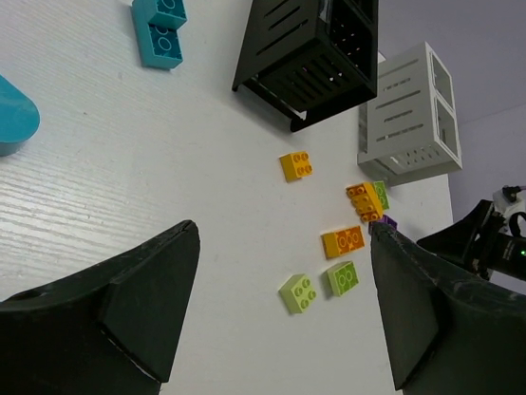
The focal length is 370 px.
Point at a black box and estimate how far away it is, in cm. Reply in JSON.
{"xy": [309, 53], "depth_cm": 37.8}
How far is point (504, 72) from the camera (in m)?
0.814
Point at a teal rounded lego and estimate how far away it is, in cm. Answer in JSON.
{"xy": [20, 117], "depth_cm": 24.1}
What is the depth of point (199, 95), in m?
0.397
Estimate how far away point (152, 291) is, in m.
0.103
